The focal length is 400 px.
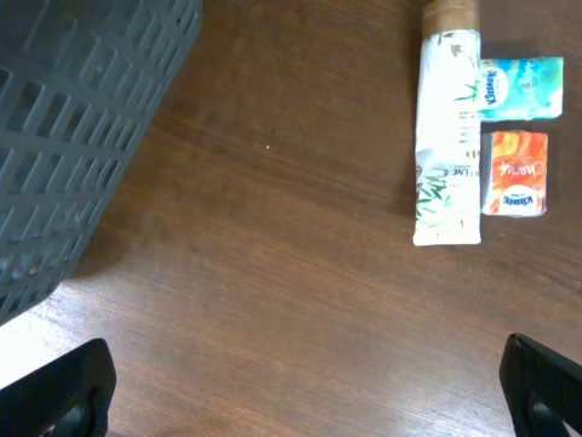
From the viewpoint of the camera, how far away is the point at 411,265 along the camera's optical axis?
37.5 centimetres

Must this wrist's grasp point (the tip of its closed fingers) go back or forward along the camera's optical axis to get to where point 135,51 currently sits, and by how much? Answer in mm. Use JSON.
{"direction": "forward", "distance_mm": 182}

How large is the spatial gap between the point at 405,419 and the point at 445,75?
324 mm

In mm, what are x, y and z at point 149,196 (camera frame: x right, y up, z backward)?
(-135, 22, -386)

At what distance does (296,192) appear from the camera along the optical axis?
377 millimetres

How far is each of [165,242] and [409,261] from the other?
0.236m

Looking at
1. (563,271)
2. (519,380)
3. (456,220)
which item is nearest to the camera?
(519,380)

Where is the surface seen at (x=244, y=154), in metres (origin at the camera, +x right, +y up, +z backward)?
(-0.044, 0.061, -0.379)

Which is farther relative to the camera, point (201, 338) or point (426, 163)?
point (201, 338)

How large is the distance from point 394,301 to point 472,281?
0.255 feet

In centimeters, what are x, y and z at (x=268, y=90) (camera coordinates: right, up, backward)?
(-2.1, 12.1, -37.5)

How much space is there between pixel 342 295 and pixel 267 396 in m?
0.125

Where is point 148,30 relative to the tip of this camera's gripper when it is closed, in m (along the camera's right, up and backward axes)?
(-0.103, 0.164, -0.183)

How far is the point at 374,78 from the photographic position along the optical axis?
368 millimetres

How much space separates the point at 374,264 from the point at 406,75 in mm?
181

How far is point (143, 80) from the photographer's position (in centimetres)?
31.4

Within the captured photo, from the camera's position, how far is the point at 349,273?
1.242 feet

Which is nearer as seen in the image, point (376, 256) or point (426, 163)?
point (426, 163)

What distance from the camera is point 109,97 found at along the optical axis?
0.276 meters

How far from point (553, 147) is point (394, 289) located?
20.4 centimetres

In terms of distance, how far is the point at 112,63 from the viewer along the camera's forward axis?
0.840ft

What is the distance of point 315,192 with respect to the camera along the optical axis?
37.6 centimetres

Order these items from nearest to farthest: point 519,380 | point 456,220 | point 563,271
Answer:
point 519,380 → point 456,220 → point 563,271

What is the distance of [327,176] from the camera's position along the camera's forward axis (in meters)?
0.375

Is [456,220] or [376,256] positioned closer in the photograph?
[456,220]

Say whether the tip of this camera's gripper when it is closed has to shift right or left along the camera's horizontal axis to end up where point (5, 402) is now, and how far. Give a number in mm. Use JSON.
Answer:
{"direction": "left", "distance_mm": 53}

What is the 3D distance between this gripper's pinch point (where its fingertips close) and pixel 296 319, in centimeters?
29.6
